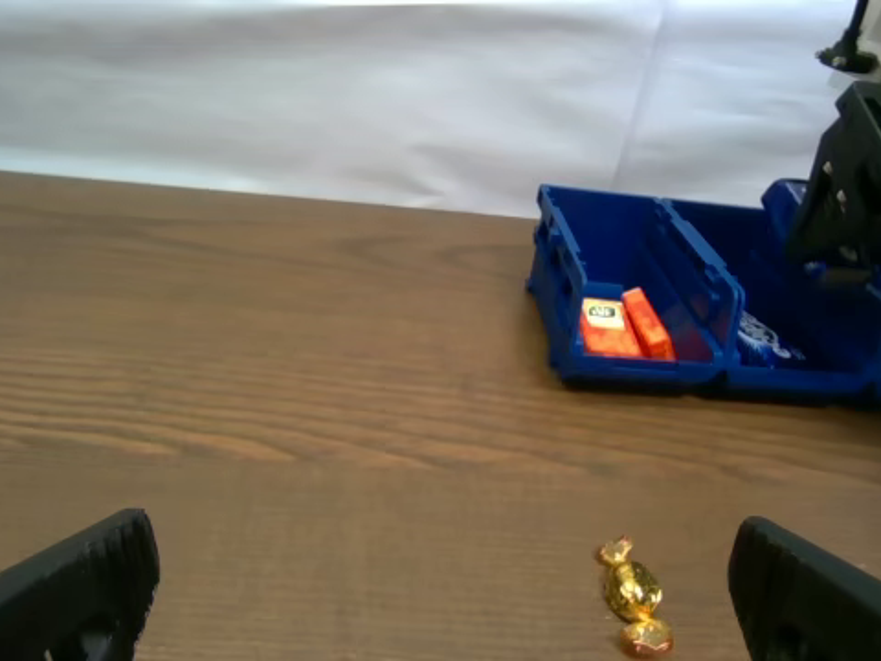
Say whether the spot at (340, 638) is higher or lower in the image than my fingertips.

lower

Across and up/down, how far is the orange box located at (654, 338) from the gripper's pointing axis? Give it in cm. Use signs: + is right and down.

14.2, 11.0

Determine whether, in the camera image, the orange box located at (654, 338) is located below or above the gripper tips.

above

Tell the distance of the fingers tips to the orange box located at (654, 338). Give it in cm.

34.5

